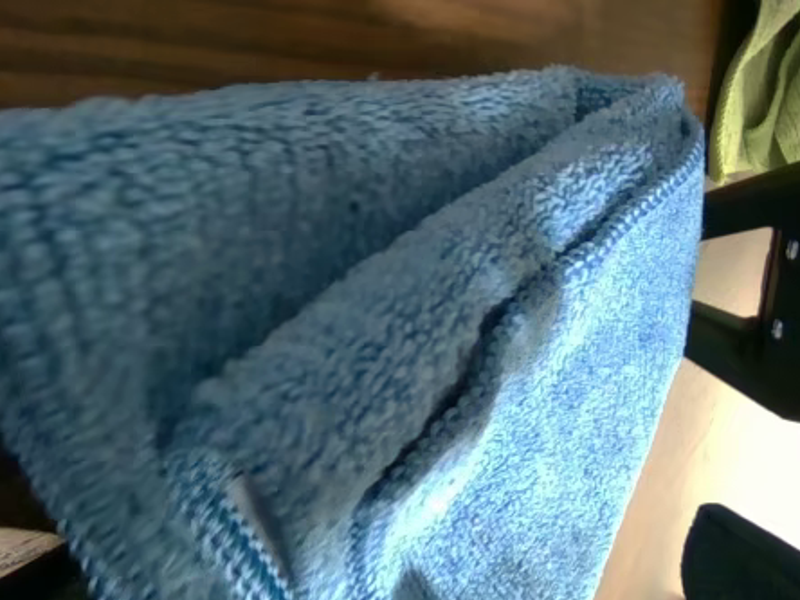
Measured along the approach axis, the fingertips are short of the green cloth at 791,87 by 0.269 m.
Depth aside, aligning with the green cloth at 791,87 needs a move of 0.199 m to the right and 0.050 m up.
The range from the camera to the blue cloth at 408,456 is 0.086 m.
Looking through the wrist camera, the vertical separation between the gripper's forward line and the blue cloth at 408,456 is 0.017 m up.
